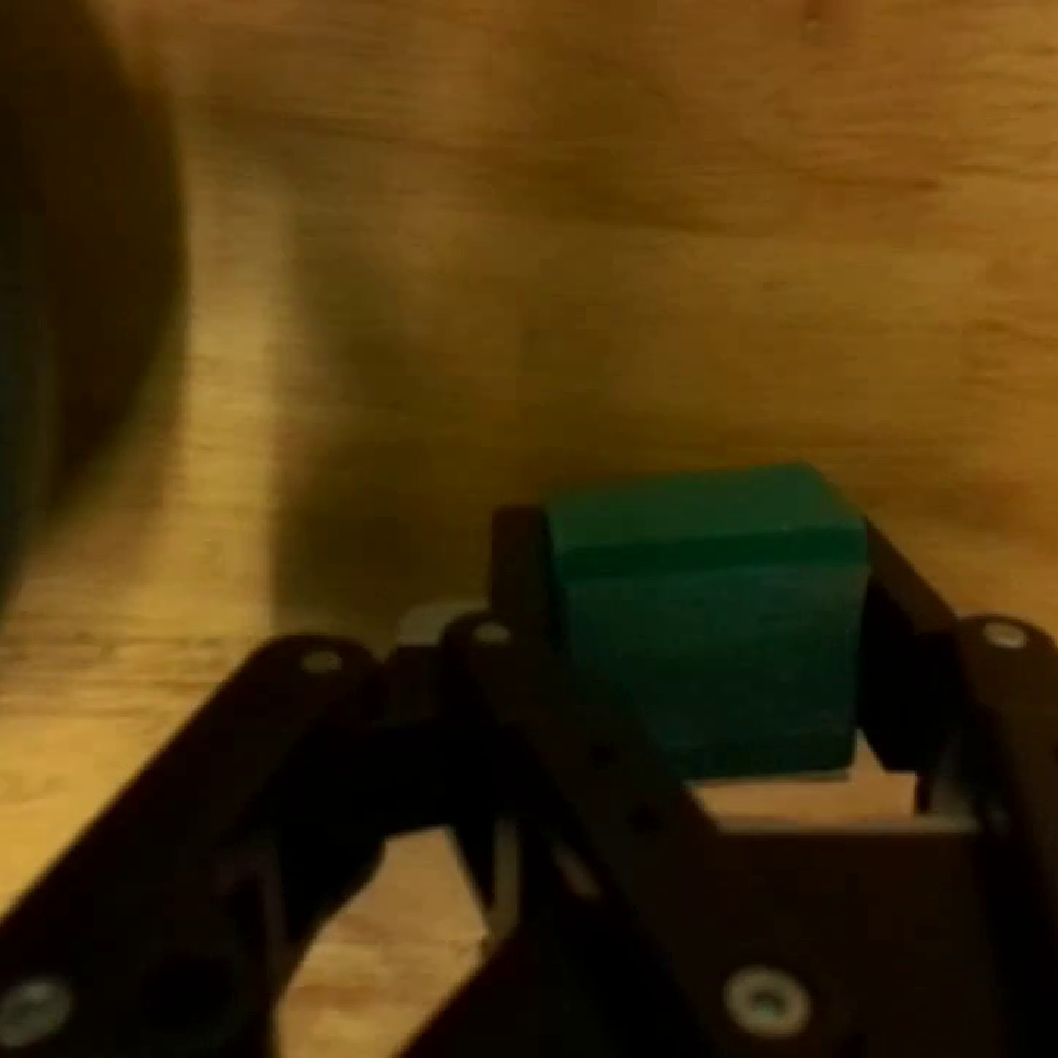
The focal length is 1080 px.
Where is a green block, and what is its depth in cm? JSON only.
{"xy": [713, 632], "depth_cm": 14.1}
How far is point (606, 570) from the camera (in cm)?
13.9
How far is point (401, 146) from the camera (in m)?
0.17
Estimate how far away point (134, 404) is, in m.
0.18
